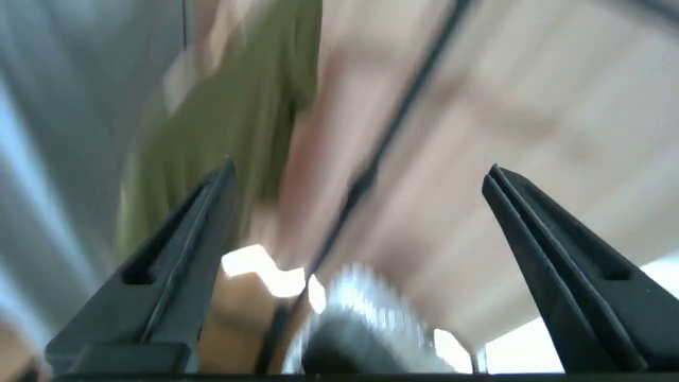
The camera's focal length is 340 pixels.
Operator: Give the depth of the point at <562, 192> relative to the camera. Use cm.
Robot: About 74.9 cm.
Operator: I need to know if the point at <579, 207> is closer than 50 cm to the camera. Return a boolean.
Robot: False
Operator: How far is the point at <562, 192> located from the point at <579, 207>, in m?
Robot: About 0.056 m.
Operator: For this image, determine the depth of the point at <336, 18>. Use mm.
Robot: About 620 mm.
